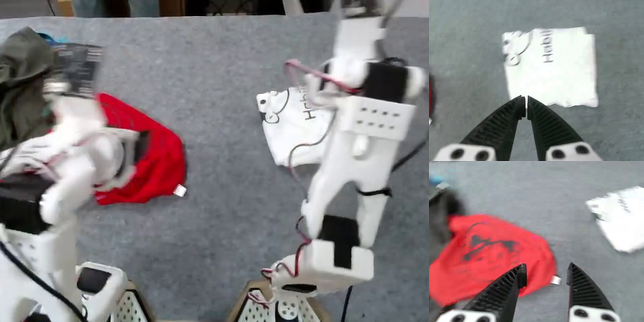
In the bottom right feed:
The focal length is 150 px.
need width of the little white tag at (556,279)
The little white tag at (556,279) is approximately 2.0 cm in width.
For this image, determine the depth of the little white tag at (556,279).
From where the picture was taken, the little white tag at (556,279) is about 33.4 cm away.
